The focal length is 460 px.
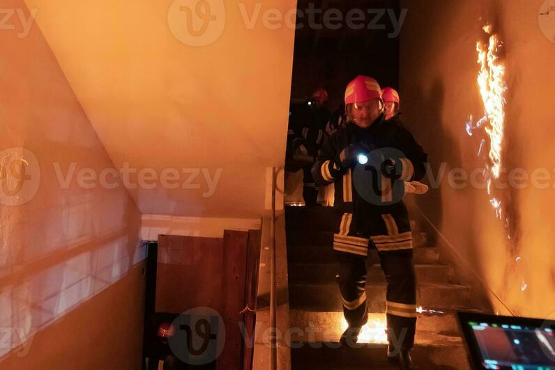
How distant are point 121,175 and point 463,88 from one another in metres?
2.97

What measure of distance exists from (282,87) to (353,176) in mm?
1142

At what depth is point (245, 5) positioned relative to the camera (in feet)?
9.61

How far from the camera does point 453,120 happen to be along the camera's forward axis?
3.74 m

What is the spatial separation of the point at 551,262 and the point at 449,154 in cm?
153

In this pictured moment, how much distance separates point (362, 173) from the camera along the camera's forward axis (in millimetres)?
2526

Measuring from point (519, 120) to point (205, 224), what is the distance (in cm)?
318

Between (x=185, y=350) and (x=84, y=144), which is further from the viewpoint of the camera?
(x=185, y=350)

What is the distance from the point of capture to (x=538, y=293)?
2.51 m

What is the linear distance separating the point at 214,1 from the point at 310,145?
6.78ft

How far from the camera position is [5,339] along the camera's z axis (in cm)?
246

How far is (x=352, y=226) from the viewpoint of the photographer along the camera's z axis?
2.54 meters

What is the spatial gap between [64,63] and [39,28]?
1.02ft

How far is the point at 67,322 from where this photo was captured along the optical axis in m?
3.22

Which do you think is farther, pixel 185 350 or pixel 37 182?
pixel 185 350

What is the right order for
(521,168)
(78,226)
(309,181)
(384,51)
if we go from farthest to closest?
(384,51) > (309,181) > (78,226) > (521,168)

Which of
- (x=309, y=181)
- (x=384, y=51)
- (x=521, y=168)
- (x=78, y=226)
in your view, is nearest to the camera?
(x=521, y=168)

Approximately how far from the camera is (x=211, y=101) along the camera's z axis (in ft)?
11.5

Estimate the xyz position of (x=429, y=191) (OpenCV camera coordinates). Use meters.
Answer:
(1.28, 0.06, 3.99)

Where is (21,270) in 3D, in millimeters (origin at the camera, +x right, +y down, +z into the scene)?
(-1538, 511, 2629)

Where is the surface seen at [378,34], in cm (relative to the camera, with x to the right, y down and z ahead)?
(127, -192, 605)

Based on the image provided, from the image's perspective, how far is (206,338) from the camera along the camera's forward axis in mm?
5125

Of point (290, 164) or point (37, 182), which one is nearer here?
point (37, 182)
